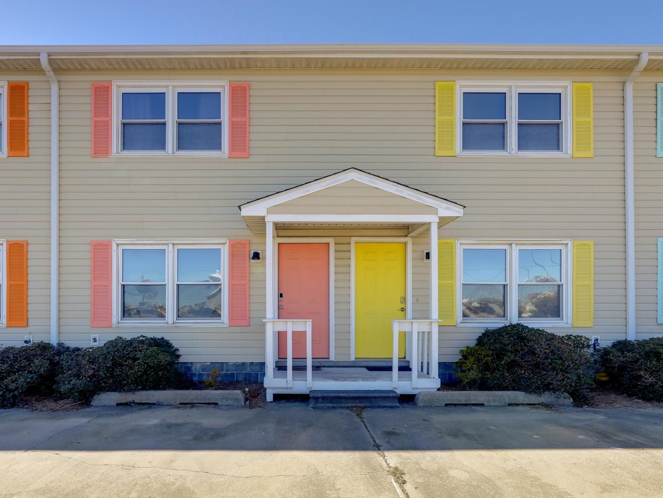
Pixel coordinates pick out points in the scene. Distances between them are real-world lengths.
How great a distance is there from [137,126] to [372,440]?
5.94 metres

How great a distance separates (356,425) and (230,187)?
13.3 ft

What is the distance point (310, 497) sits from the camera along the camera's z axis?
3.38 metres

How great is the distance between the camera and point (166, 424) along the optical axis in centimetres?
496

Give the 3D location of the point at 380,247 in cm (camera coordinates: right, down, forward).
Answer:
(82, -3, 699)

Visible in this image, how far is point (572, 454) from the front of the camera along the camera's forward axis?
4122 mm

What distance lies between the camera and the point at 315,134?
270 inches

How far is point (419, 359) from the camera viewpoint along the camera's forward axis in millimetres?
6530

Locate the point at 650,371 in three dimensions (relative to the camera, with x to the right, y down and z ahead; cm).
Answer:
(444, 171, 579)

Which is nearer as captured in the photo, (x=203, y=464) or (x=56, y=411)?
(x=203, y=464)

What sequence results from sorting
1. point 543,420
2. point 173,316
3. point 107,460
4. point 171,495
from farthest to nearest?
1. point 173,316
2. point 543,420
3. point 107,460
4. point 171,495

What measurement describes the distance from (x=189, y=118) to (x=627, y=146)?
280 inches

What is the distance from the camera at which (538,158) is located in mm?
6781

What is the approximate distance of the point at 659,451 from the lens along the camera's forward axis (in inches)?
166

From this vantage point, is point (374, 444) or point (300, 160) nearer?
point (374, 444)

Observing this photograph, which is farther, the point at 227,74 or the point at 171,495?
the point at 227,74

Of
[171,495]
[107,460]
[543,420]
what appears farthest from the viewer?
[543,420]

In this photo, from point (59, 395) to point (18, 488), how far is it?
8.55ft

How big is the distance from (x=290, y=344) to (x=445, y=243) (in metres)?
2.94

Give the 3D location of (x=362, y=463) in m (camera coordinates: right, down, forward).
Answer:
(0.29, 2.00, 3.93)

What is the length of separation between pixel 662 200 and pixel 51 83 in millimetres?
9987

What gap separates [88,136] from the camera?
6.79 metres

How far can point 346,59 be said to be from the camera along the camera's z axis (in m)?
6.63
